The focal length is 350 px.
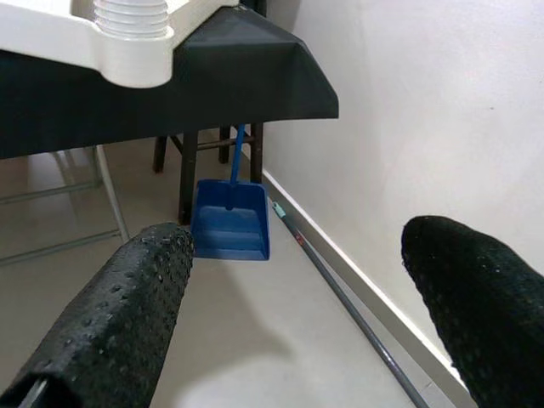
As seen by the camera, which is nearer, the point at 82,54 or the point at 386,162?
the point at 82,54

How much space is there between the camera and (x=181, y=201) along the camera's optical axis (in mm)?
1064

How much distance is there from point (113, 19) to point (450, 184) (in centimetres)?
69.4

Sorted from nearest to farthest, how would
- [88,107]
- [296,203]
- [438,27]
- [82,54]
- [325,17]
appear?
1. [82,54]
2. [88,107]
3. [438,27]
4. [325,17]
5. [296,203]

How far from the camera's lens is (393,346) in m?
0.925

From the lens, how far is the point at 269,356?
0.862 meters

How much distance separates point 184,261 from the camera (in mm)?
94

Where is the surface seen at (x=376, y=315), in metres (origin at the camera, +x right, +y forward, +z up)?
(0.290, 0.982, -0.322)

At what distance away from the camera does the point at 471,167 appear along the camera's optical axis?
0.680 m

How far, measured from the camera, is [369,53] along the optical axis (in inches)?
32.08

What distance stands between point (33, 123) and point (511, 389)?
418 mm

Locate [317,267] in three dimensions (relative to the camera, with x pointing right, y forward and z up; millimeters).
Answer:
(136, 1103, -206)

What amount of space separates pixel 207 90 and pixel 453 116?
51.2 centimetres

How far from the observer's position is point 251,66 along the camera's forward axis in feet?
1.434

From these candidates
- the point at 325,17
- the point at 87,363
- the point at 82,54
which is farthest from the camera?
the point at 325,17

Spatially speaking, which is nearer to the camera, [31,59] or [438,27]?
[31,59]

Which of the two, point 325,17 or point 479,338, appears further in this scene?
point 325,17

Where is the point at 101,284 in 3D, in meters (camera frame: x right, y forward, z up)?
(-0.034, 0.067, -0.016)

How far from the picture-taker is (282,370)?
0.845m

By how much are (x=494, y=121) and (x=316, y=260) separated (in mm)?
649

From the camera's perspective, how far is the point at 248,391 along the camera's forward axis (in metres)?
0.801

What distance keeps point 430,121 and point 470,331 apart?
746mm

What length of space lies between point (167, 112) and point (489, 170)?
0.588 meters
